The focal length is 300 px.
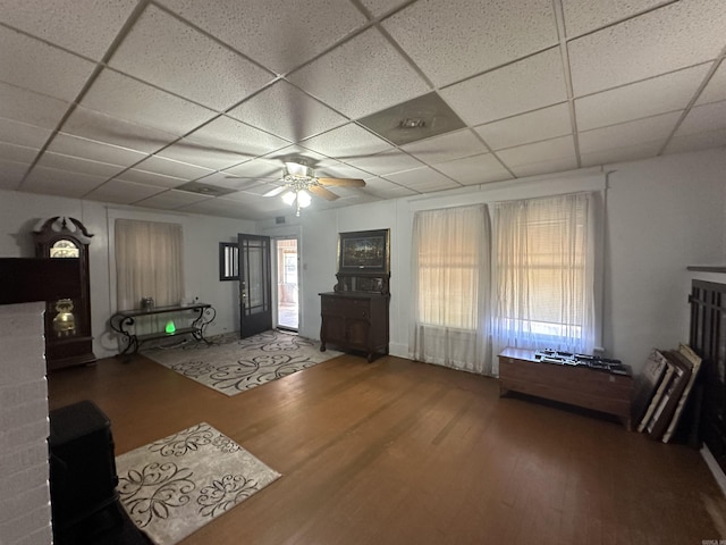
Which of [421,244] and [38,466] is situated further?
[421,244]

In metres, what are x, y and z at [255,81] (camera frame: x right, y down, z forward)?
(-0.59, -1.06, 1.66)

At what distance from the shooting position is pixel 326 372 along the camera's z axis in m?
4.07

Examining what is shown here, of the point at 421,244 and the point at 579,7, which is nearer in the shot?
the point at 579,7

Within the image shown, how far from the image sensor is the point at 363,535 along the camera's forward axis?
1662 mm

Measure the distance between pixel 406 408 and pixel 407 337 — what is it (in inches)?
65.6

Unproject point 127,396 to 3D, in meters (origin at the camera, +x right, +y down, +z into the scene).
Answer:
(-2.65, 1.40, 3.38)

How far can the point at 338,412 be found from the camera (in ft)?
9.84

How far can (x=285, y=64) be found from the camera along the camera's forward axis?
5.01 feet

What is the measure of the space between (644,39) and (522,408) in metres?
3.02

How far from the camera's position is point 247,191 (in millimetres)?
4113

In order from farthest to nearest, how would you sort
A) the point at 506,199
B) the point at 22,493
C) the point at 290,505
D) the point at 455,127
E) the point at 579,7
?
the point at 506,199, the point at 455,127, the point at 290,505, the point at 579,7, the point at 22,493

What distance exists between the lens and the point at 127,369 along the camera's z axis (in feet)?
14.0

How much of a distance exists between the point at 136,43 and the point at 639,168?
162 inches

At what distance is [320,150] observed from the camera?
2639 millimetres

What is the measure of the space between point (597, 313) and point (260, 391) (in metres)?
3.79

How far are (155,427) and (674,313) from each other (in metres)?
4.97

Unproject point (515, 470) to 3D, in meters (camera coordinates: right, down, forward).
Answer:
(1.10, 1.43, 2.17)

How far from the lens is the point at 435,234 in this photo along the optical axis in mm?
4324

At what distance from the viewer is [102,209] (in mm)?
4758

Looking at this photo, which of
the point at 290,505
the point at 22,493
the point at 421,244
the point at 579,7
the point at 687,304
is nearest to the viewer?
the point at 22,493

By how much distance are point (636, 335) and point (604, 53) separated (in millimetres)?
2808

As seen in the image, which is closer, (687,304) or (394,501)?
(394,501)
